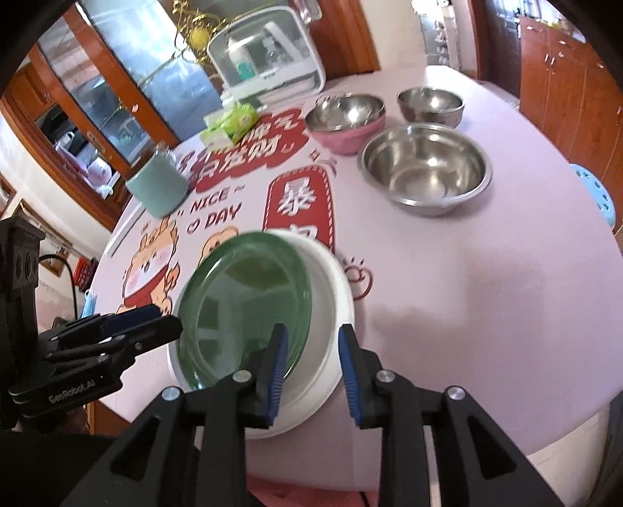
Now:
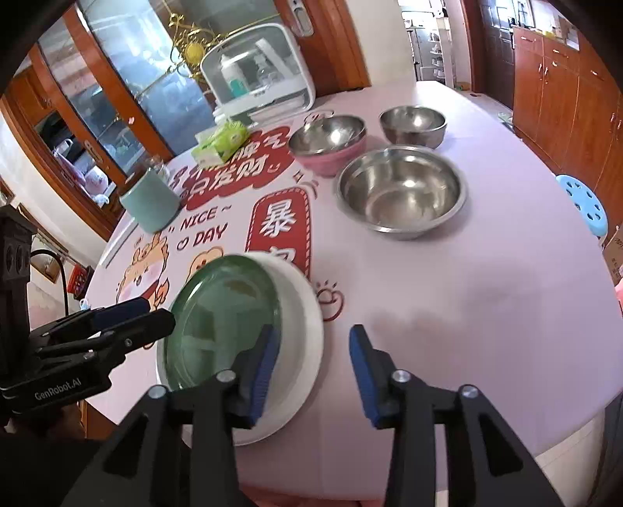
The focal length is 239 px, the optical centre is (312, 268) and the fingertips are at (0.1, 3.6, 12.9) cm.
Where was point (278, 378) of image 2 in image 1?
[302, 367]
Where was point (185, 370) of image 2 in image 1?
[201, 355]
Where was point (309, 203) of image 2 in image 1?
[329, 180]
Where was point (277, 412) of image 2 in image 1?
[305, 400]
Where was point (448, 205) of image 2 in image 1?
[472, 183]
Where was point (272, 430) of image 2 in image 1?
[298, 421]
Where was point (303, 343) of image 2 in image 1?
[332, 323]
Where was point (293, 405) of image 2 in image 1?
[323, 392]
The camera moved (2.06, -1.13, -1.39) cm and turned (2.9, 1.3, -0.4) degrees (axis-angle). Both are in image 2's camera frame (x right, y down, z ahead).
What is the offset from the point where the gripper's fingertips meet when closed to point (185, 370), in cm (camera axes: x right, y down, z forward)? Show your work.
Same point in image 1: (201, 355)
Lens distortion: too large to triangulate
Estimated depth ≈ 21.9 cm
Right of the camera ≈ -14.0 cm
Down from the camera ≈ 11.2 cm
From the fingertips = (right, down, depth) - fingertips = (-14.0, 11.2, 21.9) - (0.1, 3.6, 12.9) = (-14.1, 7.6, 9.0) cm
Between the fingers? no
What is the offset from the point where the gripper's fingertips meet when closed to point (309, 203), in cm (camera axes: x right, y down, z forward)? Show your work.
Same point in image 1: (329, 180)
Lens distortion: small
Without the rotation = (329, 180) rotated by (-2.9, -1.3, 0.4) degrees = (324, 194)
Disparity in x = 324 - 309 = 15 px
Pixels from centre = 324 - 312 = 12 px
Depth = (focal length × move right - pixels from centre × move ahead) / disparity = (239 × 2.06 - 12 × (-1.39)) / 15 = (492.34 - (-16.68)) / 15 = 509.02 / 15 = 33.9 cm
Right of the camera ≈ -0.4 cm
Down from the camera ≈ -9.5 cm
From the fingertips = (right, down, depth) - fingertips = (-0.4, -9.5, 33.9) - (0.1, 3.6, 12.9) = (-0.5, -13.1, 21.0) cm
Between the fingers? no
